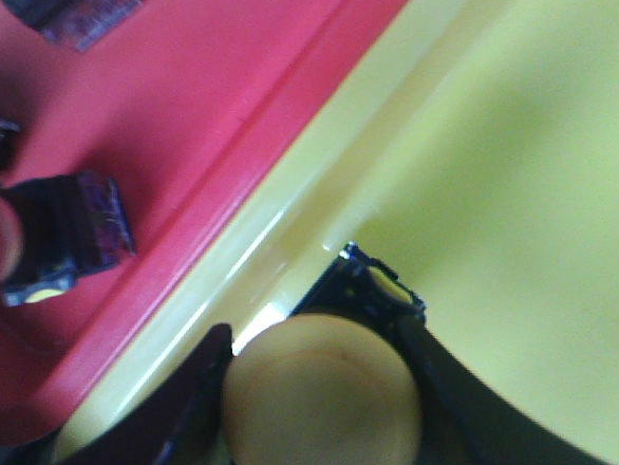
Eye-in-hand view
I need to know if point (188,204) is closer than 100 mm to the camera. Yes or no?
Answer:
No.
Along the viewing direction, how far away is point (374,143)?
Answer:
Somewhere near 182 mm.
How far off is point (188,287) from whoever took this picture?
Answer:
Maybe 173 mm.
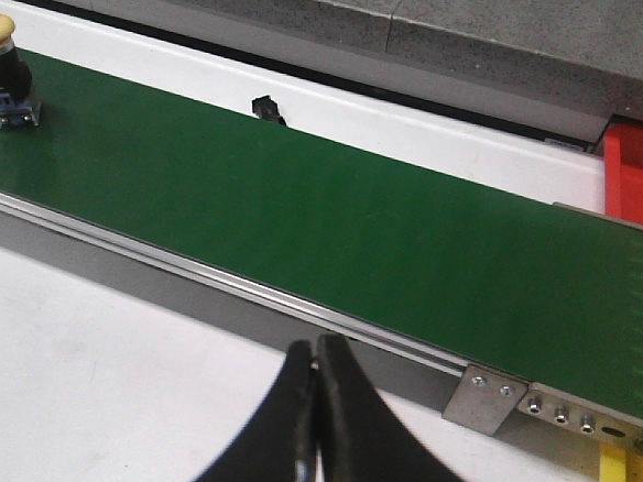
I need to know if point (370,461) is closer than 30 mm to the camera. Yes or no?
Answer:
No.
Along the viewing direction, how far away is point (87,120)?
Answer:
Somewhere near 416 mm.
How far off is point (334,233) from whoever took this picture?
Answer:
Maybe 360 mm.
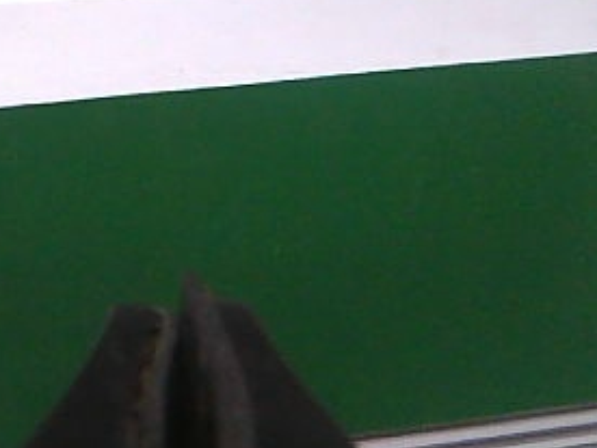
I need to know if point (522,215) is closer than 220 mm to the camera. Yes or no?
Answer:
No.
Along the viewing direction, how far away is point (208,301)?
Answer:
Somewhere near 116 mm.
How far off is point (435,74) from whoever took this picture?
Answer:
Maybe 415 mm.
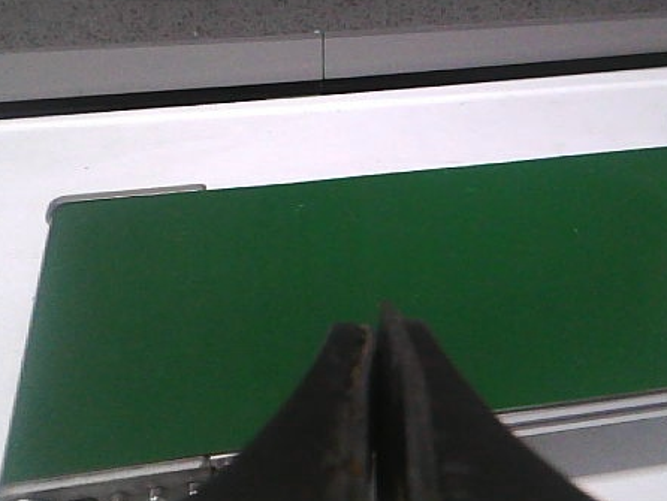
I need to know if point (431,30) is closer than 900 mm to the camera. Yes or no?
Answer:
Yes.
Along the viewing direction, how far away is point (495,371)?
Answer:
Somewhere near 317 mm.
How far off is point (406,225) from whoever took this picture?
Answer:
Maybe 375 mm.
